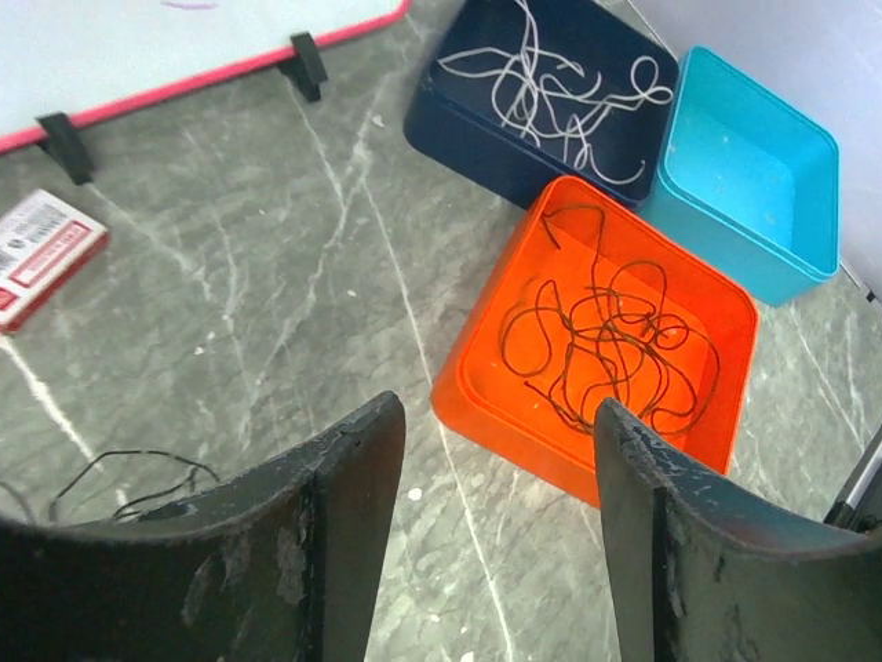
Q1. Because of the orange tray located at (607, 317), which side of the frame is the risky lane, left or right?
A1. Right

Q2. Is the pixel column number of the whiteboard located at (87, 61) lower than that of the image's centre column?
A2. Yes

